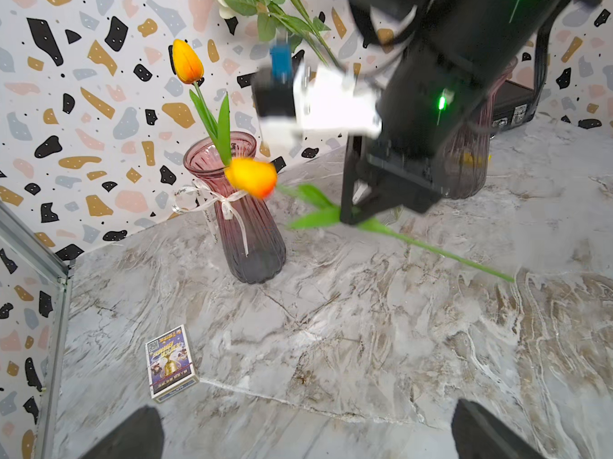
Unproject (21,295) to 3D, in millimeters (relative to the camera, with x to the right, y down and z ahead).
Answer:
(-533, 116, 565)

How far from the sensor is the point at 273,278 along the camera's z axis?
0.514 metres

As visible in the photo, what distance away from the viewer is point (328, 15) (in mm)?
653

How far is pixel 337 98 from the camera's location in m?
0.211

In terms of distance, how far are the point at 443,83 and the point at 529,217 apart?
1.551 ft

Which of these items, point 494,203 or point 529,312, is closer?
point 529,312

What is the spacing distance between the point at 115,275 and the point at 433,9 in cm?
62.6

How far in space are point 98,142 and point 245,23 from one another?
33.9 cm

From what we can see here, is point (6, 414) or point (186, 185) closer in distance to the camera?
point (6, 414)

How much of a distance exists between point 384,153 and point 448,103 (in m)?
0.043

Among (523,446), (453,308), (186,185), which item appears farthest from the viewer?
(186,185)

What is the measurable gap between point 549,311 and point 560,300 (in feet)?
0.085

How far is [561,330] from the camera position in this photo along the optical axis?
38.2cm

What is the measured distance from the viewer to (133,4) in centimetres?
50.0

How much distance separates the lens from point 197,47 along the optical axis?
567 mm

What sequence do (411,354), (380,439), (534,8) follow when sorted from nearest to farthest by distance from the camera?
(534,8), (380,439), (411,354)

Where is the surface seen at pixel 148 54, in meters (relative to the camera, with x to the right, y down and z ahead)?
(-0.271, -0.279, 0.539)

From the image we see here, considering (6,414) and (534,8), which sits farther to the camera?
(6,414)

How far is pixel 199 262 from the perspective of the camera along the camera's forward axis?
569mm

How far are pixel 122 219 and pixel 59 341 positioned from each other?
250 mm

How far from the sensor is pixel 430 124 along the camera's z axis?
186mm

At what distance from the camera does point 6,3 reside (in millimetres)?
434

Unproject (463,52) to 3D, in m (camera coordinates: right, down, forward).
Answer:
(0.079, -0.083, 0.157)
